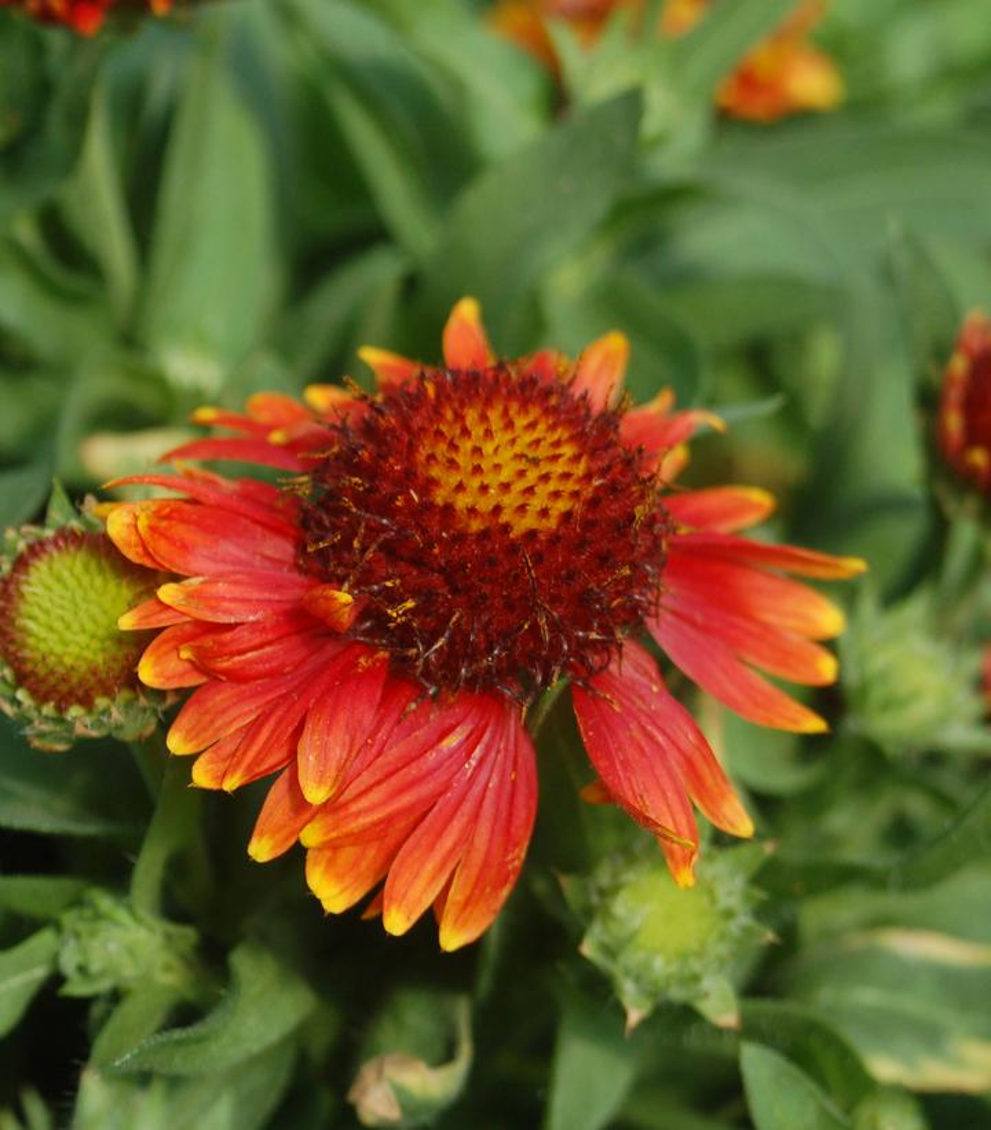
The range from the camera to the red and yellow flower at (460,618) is 17.8cm.
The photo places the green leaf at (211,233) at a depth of 26.9cm.
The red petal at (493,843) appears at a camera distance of 17.4cm.
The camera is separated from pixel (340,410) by 20.0cm.
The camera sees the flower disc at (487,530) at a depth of 18.1cm.
